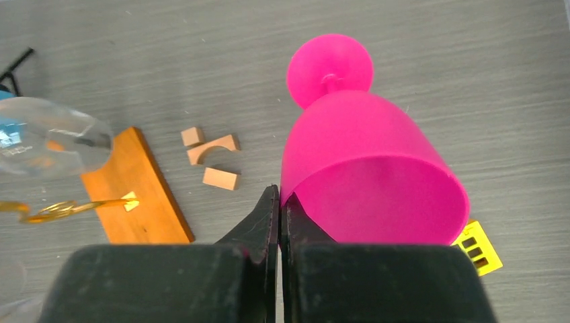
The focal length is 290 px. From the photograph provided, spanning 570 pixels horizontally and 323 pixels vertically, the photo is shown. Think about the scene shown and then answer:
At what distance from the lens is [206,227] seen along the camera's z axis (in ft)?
1.505

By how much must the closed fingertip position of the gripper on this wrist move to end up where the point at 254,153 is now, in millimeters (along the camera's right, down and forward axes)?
(-48, -30, 308)

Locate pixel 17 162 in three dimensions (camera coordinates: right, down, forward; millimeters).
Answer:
(-225, 0, 241)

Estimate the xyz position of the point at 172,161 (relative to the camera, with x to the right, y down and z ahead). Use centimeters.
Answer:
(-18.7, -0.2, 47.5)

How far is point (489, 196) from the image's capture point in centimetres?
40.7

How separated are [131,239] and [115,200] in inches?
2.72

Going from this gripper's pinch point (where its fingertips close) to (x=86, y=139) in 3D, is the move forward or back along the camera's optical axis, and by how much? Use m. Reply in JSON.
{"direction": "forward", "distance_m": 0.141}

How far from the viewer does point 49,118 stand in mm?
257

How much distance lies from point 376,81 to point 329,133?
0.351 metres

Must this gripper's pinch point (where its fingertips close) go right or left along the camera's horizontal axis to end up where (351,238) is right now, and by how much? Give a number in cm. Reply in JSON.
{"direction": "right", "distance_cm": 4.0}

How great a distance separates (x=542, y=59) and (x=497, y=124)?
0.112 metres

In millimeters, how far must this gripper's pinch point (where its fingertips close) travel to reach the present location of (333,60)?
141

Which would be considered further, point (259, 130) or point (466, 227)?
point (259, 130)

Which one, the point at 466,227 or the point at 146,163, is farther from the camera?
the point at 146,163

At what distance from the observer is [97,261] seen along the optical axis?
33 millimetres

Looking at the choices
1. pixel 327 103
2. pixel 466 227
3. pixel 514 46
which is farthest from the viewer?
pixel 514 46

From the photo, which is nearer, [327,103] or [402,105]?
[327,103]

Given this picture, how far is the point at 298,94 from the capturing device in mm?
254

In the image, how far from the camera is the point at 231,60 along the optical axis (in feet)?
1.556

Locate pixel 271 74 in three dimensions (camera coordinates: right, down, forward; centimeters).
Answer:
(-2.5, -14.0, 46.3)

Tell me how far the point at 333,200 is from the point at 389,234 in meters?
0.038

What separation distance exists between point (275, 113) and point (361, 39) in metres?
0.176

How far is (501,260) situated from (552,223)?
0.275 ft

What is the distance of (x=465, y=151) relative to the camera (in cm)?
41.6

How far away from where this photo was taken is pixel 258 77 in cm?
46.6

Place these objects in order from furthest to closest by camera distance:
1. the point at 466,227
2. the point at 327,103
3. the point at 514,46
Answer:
the point at 514,46, the point at 466,227, the point at 327,103

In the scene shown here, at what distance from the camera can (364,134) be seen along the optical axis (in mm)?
119
